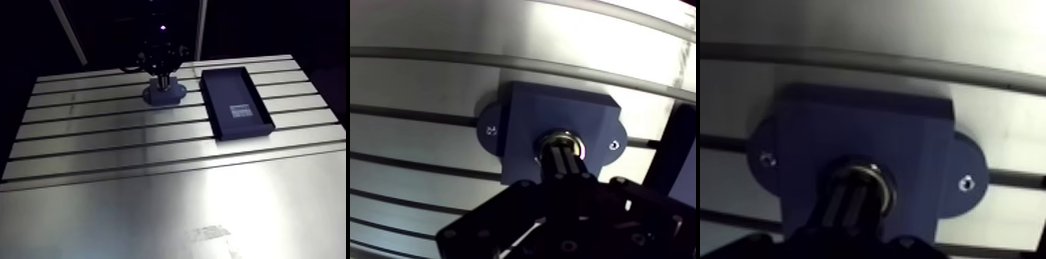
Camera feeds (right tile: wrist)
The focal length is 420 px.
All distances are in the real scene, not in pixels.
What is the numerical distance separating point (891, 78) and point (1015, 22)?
6.0 cm

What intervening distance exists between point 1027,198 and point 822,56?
0.124 metres

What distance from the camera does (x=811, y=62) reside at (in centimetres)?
19.3

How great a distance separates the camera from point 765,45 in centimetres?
19.4

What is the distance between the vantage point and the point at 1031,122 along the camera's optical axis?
187 millimetres

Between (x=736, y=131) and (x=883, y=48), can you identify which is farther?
(x=736, y=131)

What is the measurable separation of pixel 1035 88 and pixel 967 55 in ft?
0.123

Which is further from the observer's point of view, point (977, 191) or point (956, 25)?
point (977, 191)

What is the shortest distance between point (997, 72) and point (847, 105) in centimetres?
7.0

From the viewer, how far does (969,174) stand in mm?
192

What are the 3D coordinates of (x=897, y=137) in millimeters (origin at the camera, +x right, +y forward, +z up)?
(10, 173, -3)

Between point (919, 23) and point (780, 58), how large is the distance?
0.222 ft

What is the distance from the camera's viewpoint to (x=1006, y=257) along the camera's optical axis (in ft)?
0.734

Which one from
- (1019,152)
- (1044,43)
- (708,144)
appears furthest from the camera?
(708,144)

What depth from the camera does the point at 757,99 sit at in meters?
0.201

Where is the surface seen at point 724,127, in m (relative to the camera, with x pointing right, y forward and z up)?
(-0.077, 0.209, 0.002)

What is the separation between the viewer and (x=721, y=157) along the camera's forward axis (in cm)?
21.8

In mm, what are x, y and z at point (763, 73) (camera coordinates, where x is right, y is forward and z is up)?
(-53, 195, 27)

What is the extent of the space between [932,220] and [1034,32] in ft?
0.316

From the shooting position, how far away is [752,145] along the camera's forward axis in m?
0.200

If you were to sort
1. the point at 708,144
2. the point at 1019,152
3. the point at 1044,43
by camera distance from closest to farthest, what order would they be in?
the point at 1044,43 → the point at 1019,152 → the point at 708,144

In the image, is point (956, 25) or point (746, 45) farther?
point (746, 45)

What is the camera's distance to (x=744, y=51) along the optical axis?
197 millimetres
